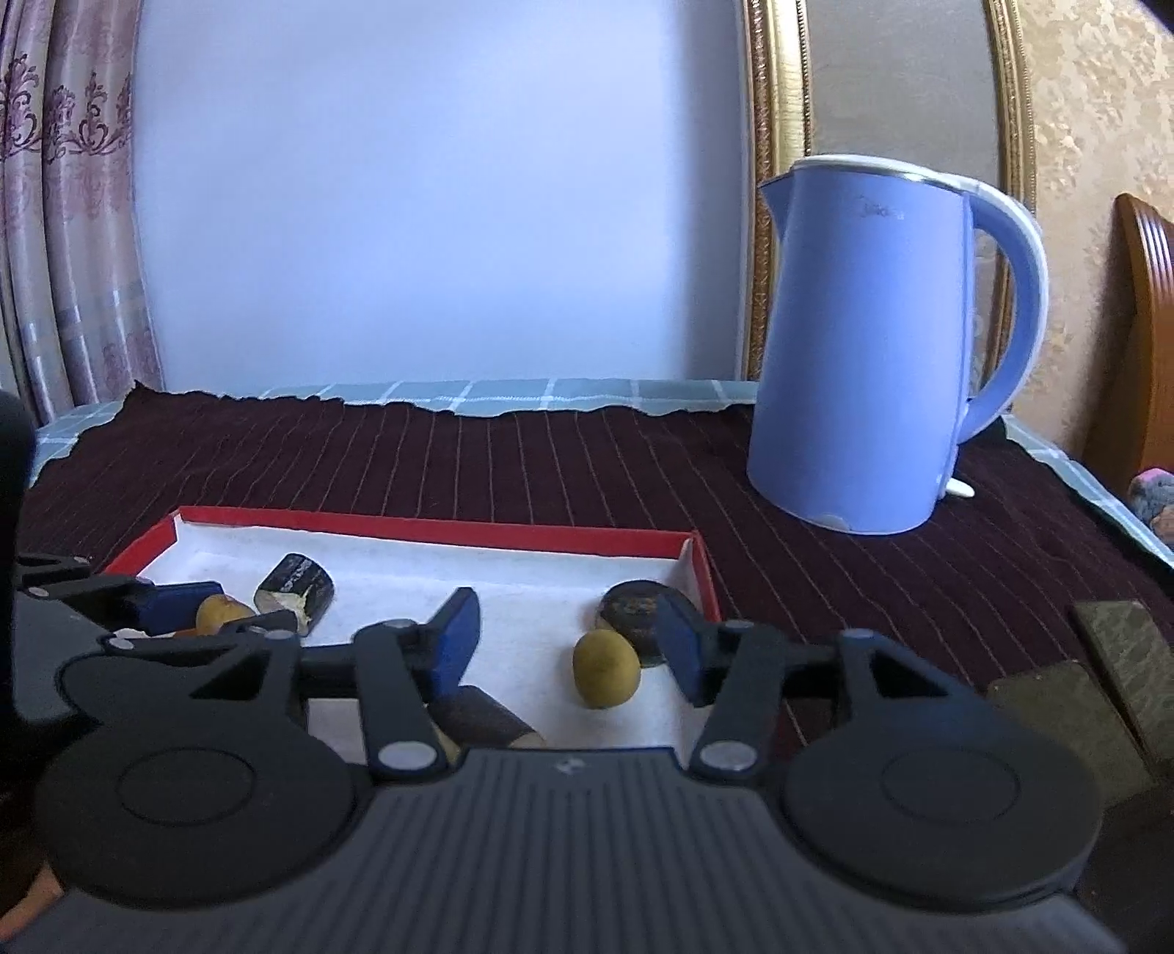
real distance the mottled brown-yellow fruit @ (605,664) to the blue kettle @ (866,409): 0.221 metres
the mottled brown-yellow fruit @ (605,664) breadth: 0.026 metres
